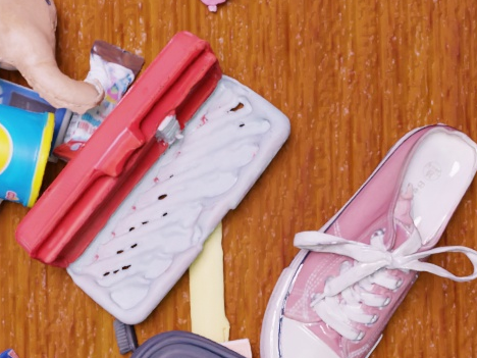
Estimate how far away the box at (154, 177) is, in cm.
68.5
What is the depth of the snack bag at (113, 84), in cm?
72.6
